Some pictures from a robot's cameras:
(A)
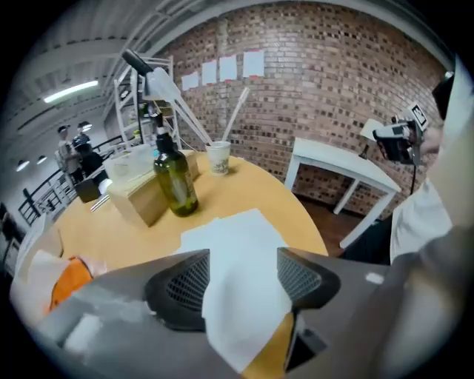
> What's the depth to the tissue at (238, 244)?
0.169 m
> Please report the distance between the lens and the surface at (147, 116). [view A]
1.177 m
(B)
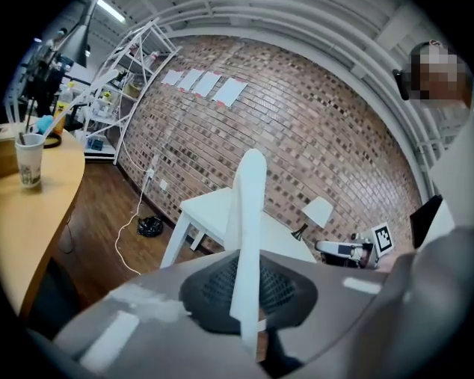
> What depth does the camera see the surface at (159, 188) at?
1.127 m
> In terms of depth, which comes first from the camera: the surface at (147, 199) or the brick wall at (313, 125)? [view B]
The brick wall at (313, 125)
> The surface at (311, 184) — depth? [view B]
0.831 m
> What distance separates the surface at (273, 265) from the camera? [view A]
0.141 m
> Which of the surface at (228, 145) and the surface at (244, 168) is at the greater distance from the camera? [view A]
The surface at (244, 168)
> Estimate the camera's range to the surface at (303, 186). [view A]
1.283 m
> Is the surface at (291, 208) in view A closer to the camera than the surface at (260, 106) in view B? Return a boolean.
True
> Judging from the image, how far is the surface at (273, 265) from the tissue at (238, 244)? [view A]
0.063 m
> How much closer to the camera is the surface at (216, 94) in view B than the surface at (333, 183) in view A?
0.172 m
